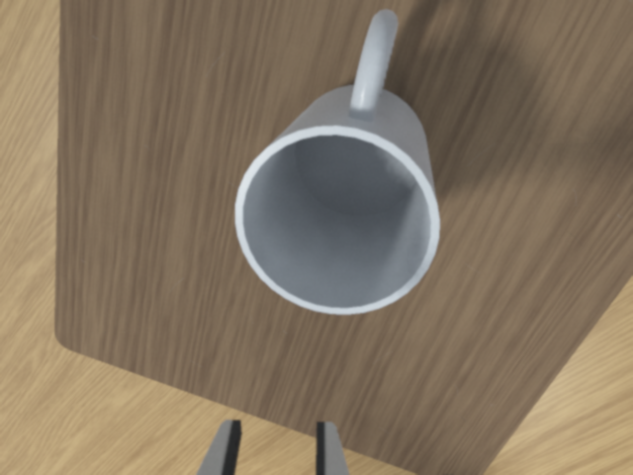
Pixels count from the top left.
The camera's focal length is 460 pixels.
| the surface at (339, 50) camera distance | 237 mm |
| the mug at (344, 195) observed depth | 267 mm |
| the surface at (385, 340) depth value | 313 mm |
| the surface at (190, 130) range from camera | 270 mm |
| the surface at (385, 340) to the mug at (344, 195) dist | 110 mm |
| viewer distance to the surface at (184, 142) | 274 mm |
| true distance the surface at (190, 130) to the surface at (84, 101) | 67 mm |
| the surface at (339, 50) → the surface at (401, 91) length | 38 mm |
